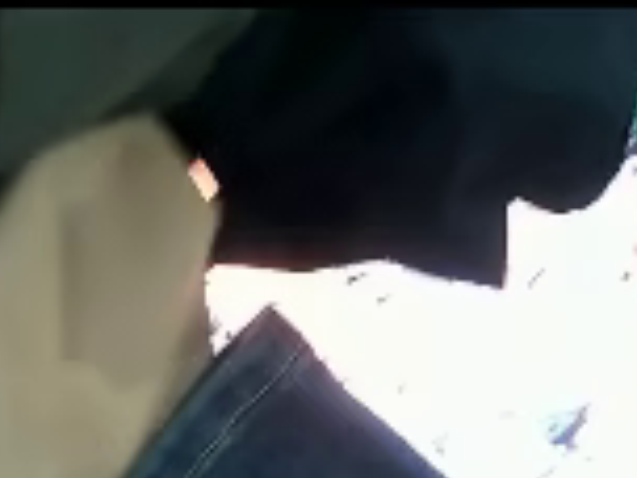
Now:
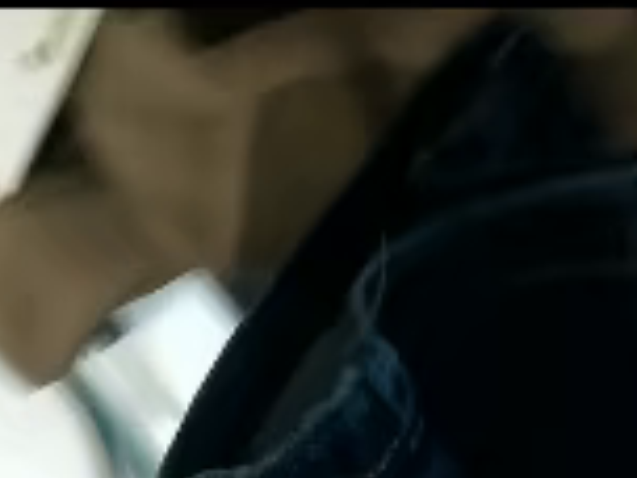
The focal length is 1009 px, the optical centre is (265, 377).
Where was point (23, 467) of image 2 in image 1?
out of view
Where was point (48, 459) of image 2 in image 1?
out of view
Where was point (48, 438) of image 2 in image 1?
out of view
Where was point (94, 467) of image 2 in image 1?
out of view
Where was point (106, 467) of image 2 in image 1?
out of view
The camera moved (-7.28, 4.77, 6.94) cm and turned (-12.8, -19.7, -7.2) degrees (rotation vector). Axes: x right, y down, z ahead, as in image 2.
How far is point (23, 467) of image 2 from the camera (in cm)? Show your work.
Same point in image 1: out of view, so can't triangulate
Estimated depth ≈ 30.2 cm
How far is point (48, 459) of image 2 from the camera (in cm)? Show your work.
Same point in image 1: out of view, so can't triangulate
Estimated depth ≈ 30.0 cm
